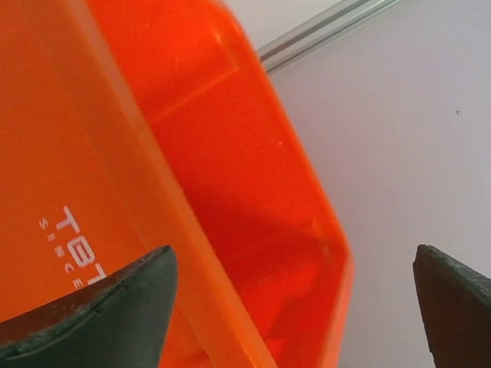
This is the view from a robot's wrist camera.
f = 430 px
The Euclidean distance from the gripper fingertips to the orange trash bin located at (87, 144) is 11 centimetres.
